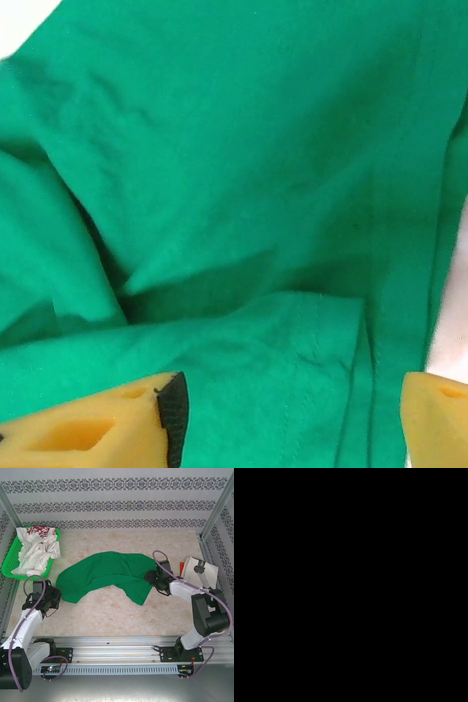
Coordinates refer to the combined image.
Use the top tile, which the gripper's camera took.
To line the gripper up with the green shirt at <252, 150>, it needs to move 16 mm left.
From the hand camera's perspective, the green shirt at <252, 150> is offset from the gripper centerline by 37 mm up.
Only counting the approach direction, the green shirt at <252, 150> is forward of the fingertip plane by 93 mm.
